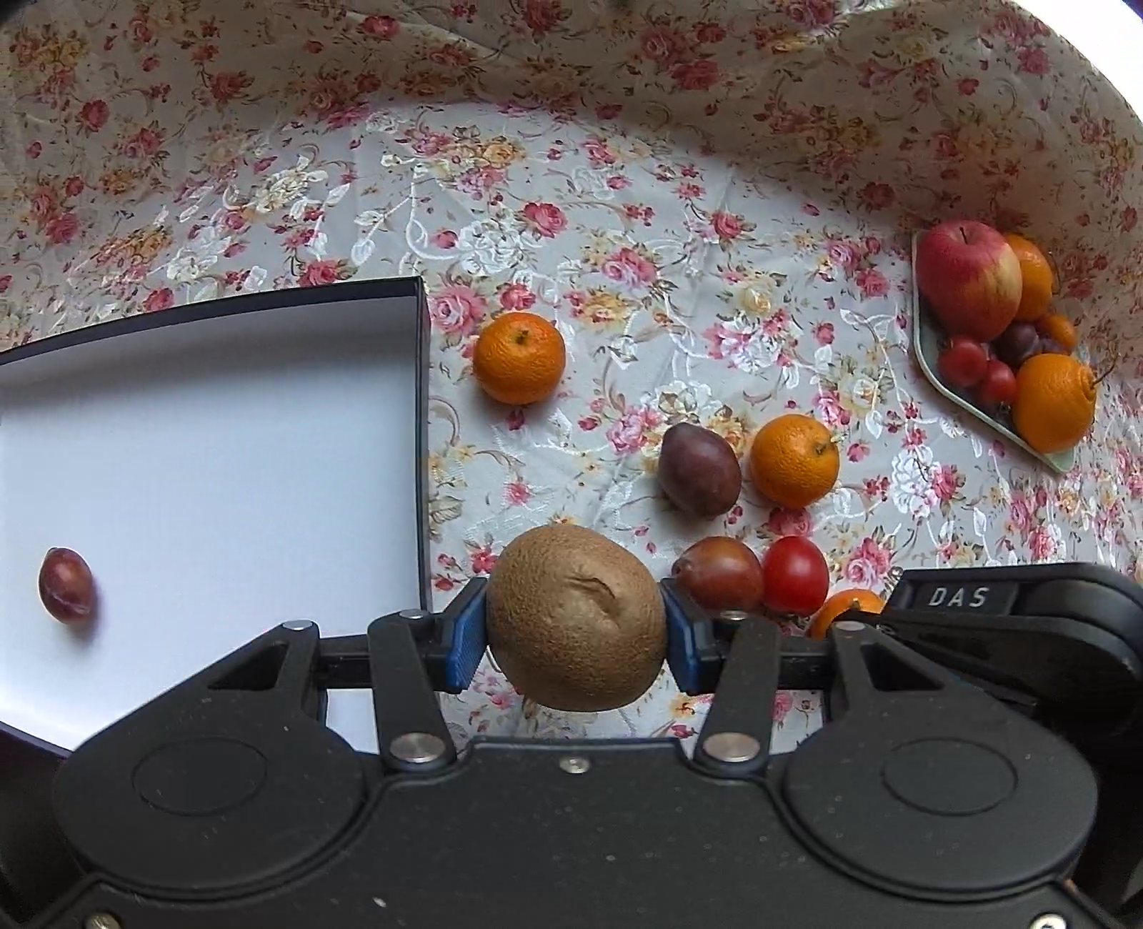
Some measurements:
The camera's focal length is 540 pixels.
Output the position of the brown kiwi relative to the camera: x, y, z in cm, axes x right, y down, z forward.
(0.0, 3.4, 11.1)

